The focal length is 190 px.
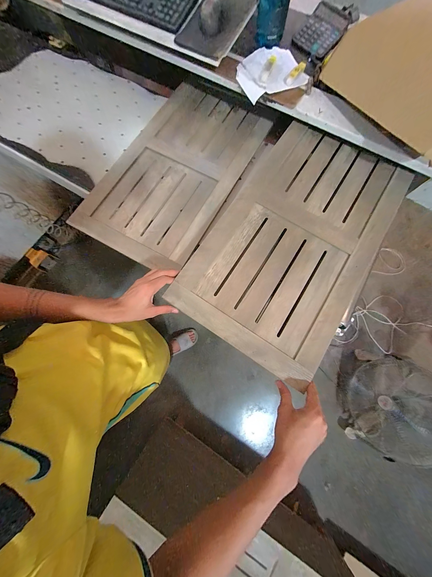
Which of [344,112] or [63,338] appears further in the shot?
[344,112]

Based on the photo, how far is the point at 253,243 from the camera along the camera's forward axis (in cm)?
50.4

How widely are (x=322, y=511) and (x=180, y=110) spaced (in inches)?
94.50

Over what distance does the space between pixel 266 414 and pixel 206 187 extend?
1496mm

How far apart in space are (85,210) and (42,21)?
50.00 inches

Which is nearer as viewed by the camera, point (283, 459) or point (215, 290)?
point (283, 459)

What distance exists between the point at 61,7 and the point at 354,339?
2.232 metres

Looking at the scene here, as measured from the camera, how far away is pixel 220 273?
482mm

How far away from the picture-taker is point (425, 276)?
1609 mm

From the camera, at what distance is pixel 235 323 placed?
44.9cm

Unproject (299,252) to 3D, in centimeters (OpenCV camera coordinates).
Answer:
(21.8, -9.3, 49.5)

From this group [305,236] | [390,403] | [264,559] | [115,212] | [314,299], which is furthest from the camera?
[390,403]

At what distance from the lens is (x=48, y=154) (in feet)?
2.170

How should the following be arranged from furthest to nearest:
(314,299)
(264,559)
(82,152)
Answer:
1. (264,559)
2. (82,152)
3. (314,299)

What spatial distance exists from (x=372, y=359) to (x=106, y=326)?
1634 millimetres

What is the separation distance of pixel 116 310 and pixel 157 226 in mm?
300

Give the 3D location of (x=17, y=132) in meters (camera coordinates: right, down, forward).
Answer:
(-0.702, -0.551, 0.674)

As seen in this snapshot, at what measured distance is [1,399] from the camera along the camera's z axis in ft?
0.641

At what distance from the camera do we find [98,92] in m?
0.734

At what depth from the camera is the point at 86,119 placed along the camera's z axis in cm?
69.5

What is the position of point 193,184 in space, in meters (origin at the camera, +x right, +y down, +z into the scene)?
(-0.074, -0.337, 0.620)

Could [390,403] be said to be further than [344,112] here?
Yes

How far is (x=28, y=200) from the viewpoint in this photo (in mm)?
1252
